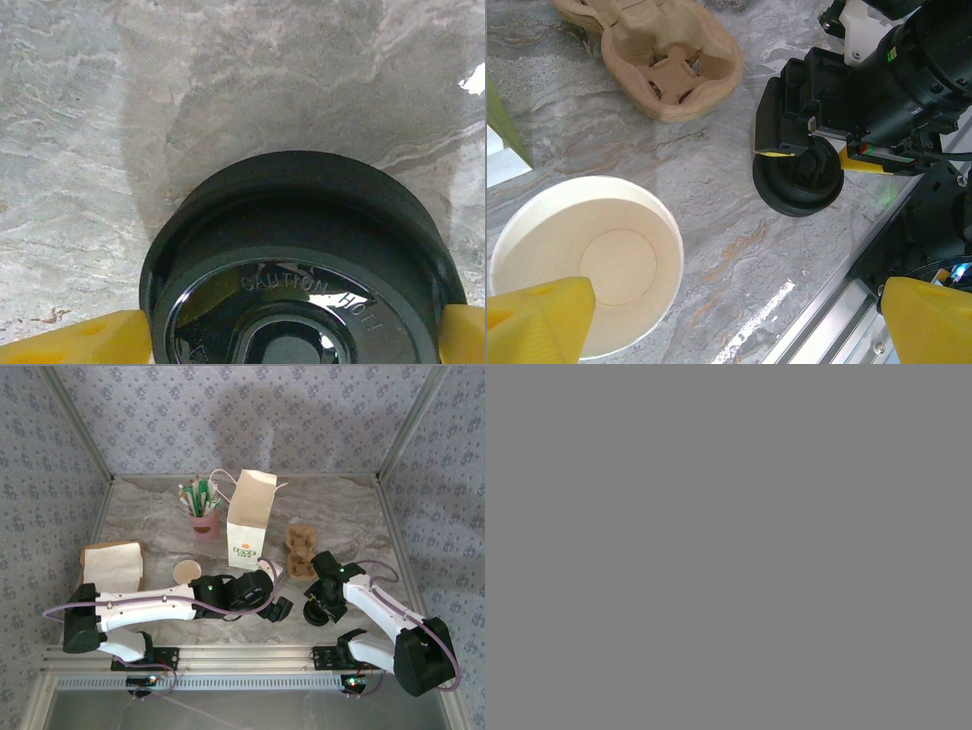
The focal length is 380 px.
**how far up or down should you move the gripper, in its own frame, to line up on the lid seen at (290, 230)? Measure in millimeters. Format: JSON Use signs: + is down.**
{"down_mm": -26}

**How far sideways must you move the gripper to be aligned with the lid seen at (290, 230)? Measure in millimeters. Format: JSON Count right as positive.**
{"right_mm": -1}

